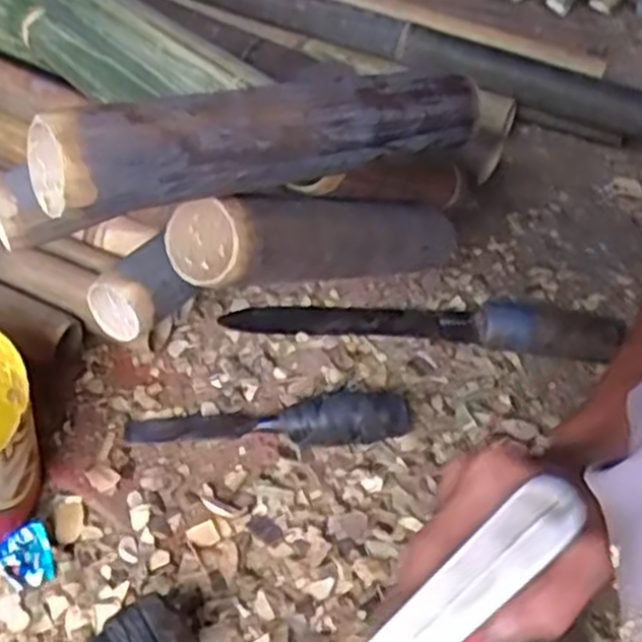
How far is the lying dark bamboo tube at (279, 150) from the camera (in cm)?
43.3
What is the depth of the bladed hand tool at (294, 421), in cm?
57.6
